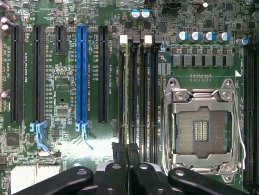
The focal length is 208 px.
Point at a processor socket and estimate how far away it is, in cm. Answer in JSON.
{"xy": [202, 128], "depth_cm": 20.2}
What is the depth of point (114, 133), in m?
0.202
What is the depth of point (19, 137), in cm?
19.9
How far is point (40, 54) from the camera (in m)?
0.199
